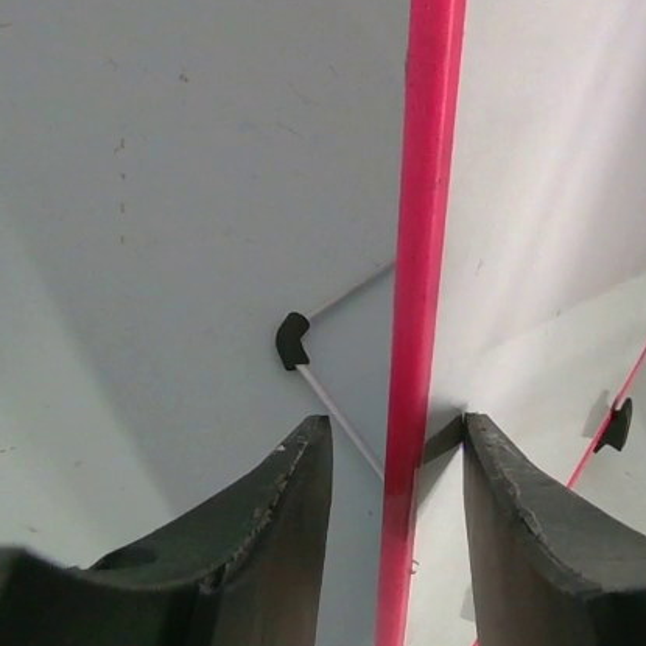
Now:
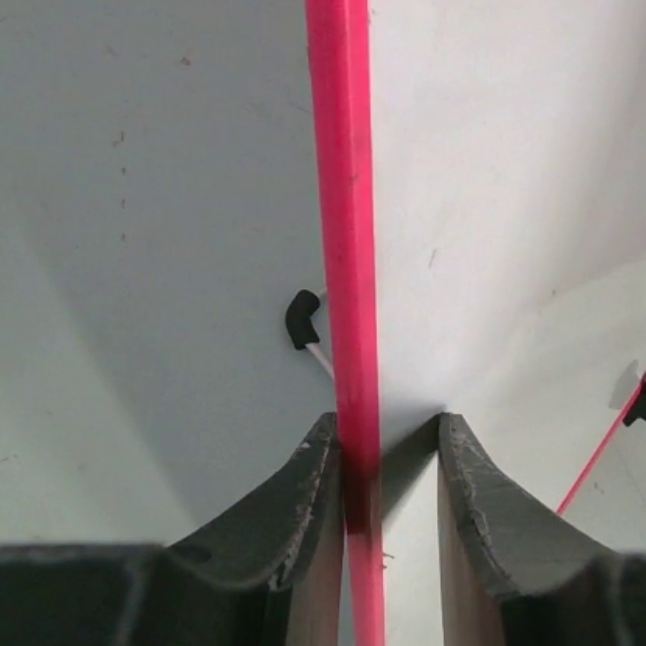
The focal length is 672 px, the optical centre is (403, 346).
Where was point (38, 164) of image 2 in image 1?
[40, 164]
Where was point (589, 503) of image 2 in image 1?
hidden
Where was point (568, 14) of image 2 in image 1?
[591, 31]
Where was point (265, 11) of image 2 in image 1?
[258, 37]
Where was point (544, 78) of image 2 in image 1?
[568, 85]
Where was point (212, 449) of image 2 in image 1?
[206, 450]
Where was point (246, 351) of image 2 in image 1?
[239, 356]
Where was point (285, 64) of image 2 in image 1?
[277, 88]
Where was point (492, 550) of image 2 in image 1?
on the gripper
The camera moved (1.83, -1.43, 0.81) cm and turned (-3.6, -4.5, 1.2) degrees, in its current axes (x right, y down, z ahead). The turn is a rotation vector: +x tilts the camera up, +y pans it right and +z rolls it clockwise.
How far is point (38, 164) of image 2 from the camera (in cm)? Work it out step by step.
Same point in image 1: (40, 164)
Lens distortion: small
Corrected for the turn = (40, 164) rotated by (3.6, 4.5, -1.2) degrees = (96, 133)
Disparity in x = 96 - 38 = 58 px
Pixels from centre = 96 - 403 = -307 px
Depth = (focal length * move right - pixels from centre * move ahead) / disparity = (672 * 1.83 - (-307) * 0.81) / 58 = (1229.76 - (-248.67)) / 58 = 1478.43 / 58 = 25.5 cm
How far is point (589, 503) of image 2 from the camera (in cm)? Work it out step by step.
Same point in image 1: hidden, so can't triangulate
Estimated depth ≈ 35.2 cm
